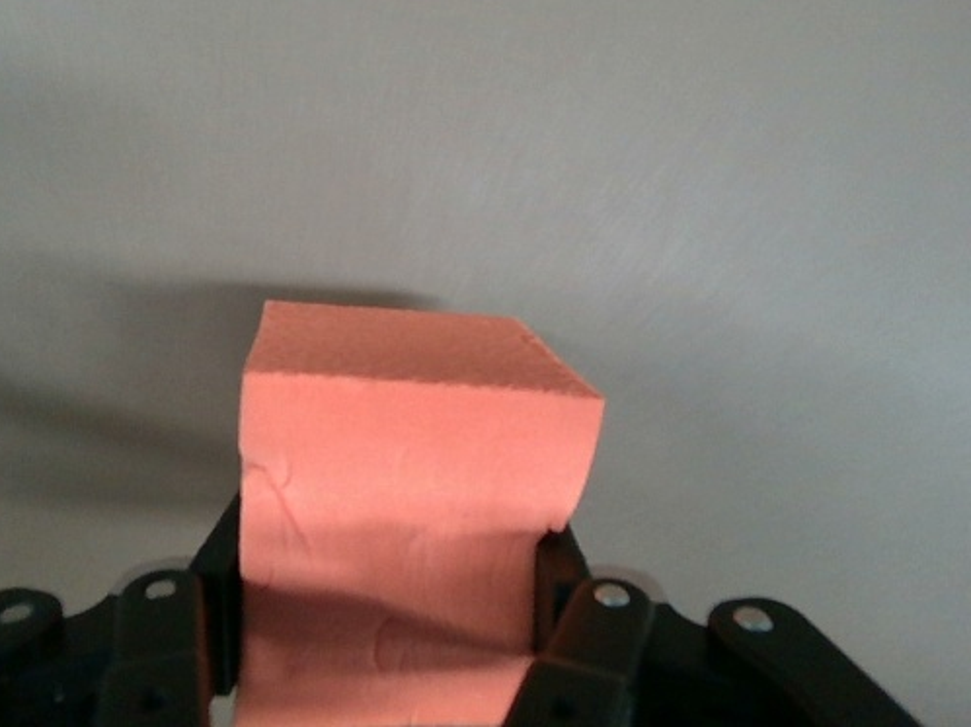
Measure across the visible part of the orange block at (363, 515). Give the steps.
True size: about 5.3 cm
Endpoints: (243, 514), (568, 518)
Size in the image = sqrt((568 - 243)^2 + (518 - 514)^2) = 325 px
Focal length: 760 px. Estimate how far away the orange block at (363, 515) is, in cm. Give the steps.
Depth = focal length * true size / size in the image = 760 * 5.3 / 325 = 12.4 cm
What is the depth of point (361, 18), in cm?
18.7
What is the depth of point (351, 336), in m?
0.145
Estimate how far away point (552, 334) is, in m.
0.211
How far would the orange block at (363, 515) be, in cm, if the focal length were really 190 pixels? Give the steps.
Depth = focal length * true size / size in the image = 190 * 5.3 / 325 = 3.1 cm
